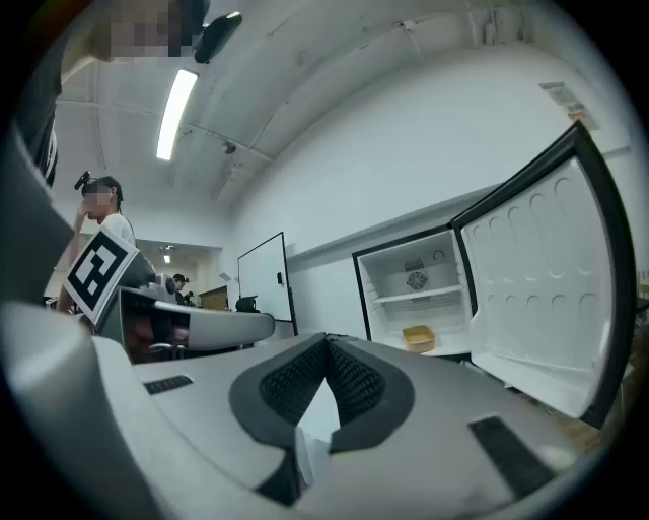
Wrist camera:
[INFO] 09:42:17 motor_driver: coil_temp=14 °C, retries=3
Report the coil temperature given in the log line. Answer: 14 °C
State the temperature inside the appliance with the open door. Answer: I can't tell its temperature from the photo.
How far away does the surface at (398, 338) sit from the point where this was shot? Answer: About 634 millimeters from the camera.
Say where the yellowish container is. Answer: Inside the open fridge, below the shelf.
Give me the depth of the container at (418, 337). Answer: Around 576 millimeters.
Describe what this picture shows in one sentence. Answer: A fisheye view past a gripper's dark jaws shows a white-walled room with an open, nearly empty small fridge on the right, and people and desks on the left.
